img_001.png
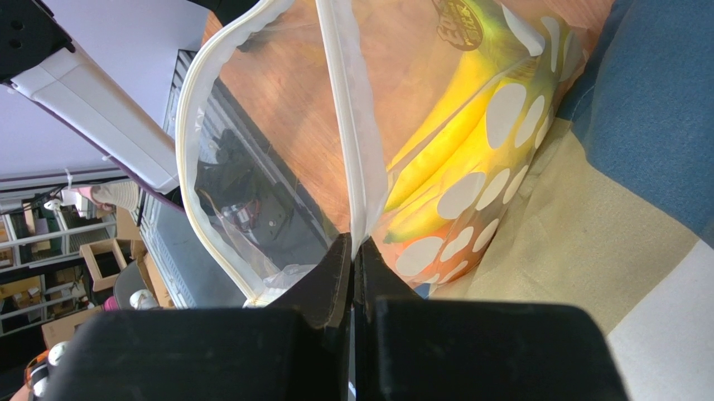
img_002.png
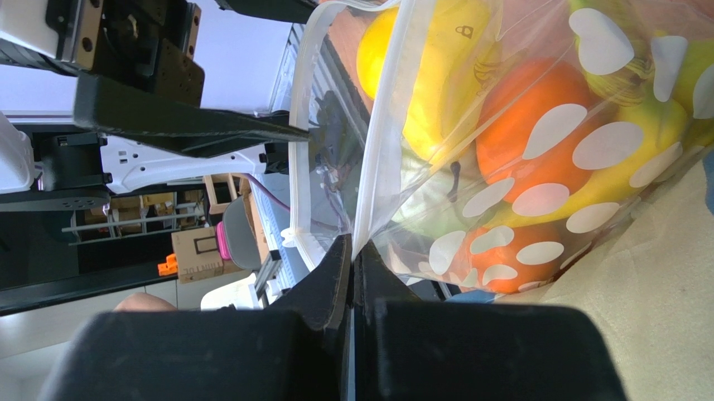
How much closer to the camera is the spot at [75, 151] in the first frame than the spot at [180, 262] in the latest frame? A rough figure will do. 283 cm
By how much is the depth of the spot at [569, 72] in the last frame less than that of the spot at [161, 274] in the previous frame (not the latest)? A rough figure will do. 79 cm
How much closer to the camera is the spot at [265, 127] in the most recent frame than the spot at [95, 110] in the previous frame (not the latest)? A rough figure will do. 13 cm
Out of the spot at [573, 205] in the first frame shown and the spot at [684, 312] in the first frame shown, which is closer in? the spot at [684, 312] in the first frame shown
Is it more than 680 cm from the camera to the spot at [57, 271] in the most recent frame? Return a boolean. false
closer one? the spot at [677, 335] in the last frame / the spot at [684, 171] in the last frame the spot at [677, 335] in the last frame
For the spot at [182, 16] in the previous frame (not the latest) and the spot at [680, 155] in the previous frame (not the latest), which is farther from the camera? the spot at [182, 16] in the previous frame (not the latest)
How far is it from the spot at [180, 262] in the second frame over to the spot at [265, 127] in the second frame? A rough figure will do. 375 cm
